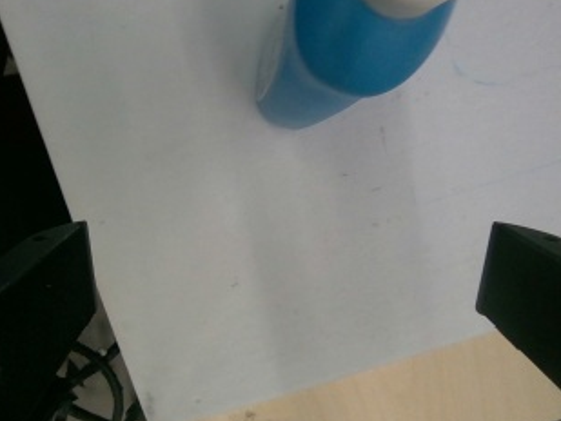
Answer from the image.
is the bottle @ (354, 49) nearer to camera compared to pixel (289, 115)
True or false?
true

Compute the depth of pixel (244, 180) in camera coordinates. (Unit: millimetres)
roughly 291 millimetres

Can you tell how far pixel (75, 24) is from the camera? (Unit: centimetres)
roughly 25.7 centimetres

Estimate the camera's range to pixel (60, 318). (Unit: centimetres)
roughly 7.6 centimetres

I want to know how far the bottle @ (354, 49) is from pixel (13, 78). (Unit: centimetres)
roughly 40.7 centimetres

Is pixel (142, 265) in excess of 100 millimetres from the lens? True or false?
true

